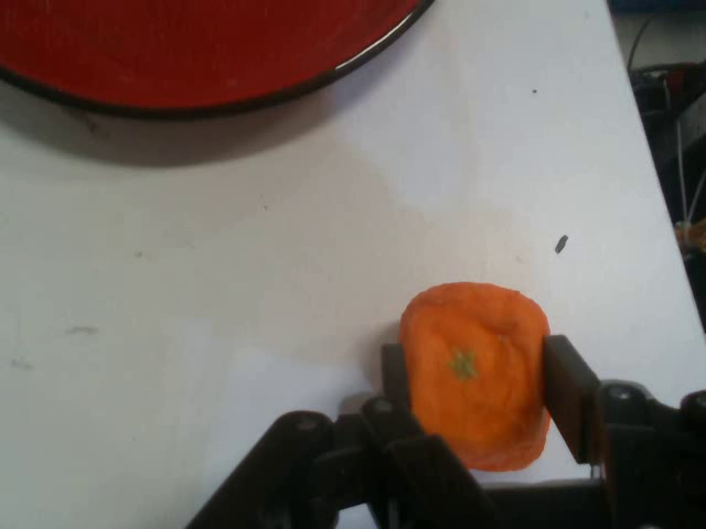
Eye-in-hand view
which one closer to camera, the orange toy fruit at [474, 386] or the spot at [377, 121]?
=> the orange toy fruit at [474, 386]
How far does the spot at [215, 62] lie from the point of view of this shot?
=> approx. 27.2 centimetres
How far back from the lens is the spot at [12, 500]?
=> approx. 24.2 centimetres
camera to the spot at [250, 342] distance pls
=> approx. 25.5 centimetres
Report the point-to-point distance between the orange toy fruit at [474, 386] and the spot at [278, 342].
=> approx. 9.9 centimetres
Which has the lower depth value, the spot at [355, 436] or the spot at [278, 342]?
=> the spot at [355, 436]
